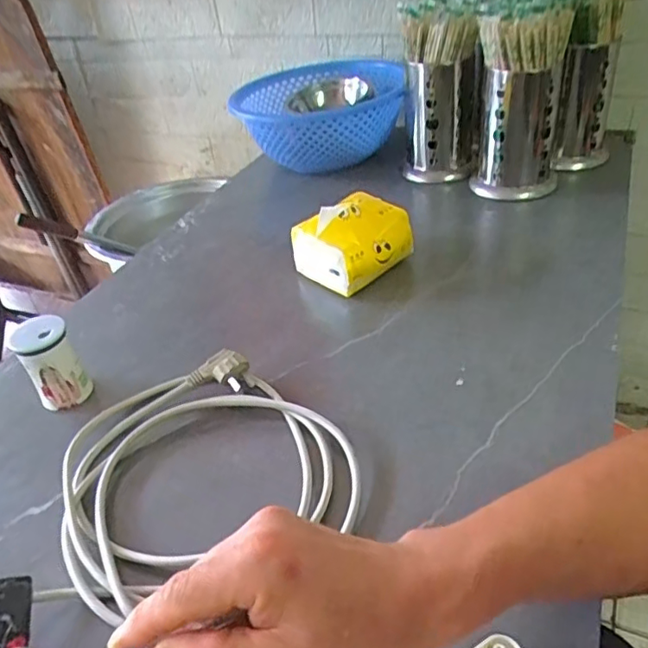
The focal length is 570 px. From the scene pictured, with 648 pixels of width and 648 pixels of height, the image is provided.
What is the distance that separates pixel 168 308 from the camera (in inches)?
26.27

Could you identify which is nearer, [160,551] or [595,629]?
[595,629]

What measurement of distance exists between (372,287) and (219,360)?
19.9cm

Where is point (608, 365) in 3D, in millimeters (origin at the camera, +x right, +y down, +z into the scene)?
(254, 37, 512)

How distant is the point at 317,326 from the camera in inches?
24.27

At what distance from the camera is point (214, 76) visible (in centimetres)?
110.8

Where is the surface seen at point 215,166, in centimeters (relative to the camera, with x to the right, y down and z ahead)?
(-23.4, -34.0, 123.9)

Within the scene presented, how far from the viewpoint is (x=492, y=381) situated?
1.687 ft

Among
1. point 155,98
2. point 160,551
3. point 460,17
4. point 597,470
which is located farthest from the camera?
point 155,98

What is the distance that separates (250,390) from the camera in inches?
20.82

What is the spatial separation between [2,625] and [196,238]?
54.0cm

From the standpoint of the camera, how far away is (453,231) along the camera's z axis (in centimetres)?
72.1

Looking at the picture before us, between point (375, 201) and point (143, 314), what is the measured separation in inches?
11.61

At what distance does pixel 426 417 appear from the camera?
49.0 cm

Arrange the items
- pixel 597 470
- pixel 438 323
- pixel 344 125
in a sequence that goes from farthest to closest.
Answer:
pixel 344 125, pixel 438 323, pixel 597 470

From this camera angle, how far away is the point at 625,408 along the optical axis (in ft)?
3.98

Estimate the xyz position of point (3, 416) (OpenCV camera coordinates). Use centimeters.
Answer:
(-30.6, 8.8, 54.9)

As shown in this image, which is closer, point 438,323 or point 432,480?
point 432,480

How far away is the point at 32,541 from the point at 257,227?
475mm

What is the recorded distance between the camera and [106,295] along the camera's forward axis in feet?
2.30

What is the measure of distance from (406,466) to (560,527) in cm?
16.8

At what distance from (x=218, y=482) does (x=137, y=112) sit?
1.02m

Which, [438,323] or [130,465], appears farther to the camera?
[438,323]
